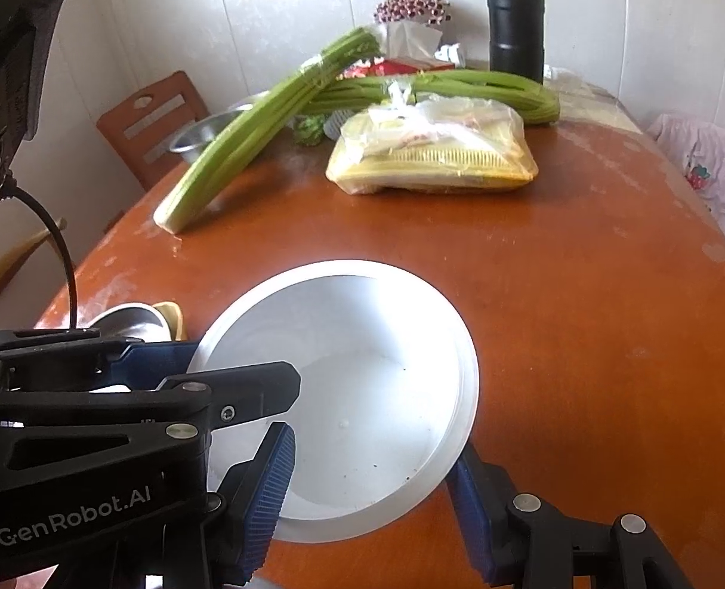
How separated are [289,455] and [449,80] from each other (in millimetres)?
530

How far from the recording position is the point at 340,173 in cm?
35.3

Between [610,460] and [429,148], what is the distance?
30.7 centimetres

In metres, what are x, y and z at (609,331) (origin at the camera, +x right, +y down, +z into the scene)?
(0.178, 0.022, 0.222)

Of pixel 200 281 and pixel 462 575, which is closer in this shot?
pixel 462 575

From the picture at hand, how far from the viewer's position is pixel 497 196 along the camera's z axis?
1.161 feet

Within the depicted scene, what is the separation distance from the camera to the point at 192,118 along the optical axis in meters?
1.091

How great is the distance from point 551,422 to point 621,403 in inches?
2.10

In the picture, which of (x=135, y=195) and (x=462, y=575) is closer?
(x=462, y=575)

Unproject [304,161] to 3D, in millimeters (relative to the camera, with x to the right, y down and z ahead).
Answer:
(-79, -181, 473)

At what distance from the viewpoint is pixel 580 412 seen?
0.187 meters

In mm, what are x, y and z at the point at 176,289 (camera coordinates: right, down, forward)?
(-180, -8, 327)

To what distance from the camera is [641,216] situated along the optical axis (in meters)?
0.311

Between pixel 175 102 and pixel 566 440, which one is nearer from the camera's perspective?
pixel 566 440

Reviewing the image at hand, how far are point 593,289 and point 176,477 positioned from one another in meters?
0.295

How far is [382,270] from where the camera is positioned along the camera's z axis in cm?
14.6

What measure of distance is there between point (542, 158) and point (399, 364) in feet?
1.283

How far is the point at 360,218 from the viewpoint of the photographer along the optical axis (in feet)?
1.162

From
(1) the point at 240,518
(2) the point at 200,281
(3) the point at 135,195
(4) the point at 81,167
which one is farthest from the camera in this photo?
(3) the point at 135,195

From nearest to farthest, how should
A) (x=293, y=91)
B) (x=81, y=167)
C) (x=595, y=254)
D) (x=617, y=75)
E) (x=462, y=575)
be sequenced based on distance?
(x=462, y=575), (x=595, y=254), (x=293, y=91), (x=617, y=75), (x=81, y=167)

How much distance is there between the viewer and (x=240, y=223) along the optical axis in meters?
0.386

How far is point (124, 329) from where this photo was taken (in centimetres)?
24.9

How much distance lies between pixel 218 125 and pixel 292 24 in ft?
2.105
